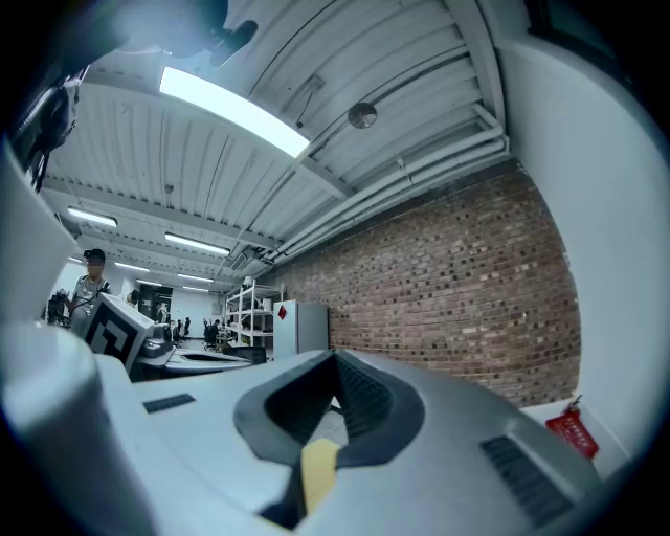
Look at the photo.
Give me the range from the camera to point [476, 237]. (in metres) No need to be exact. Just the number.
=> 1.10
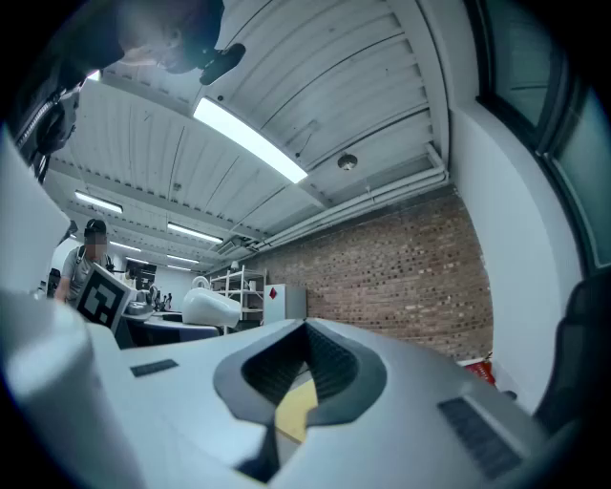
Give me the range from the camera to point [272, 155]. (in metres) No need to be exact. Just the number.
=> 1.18
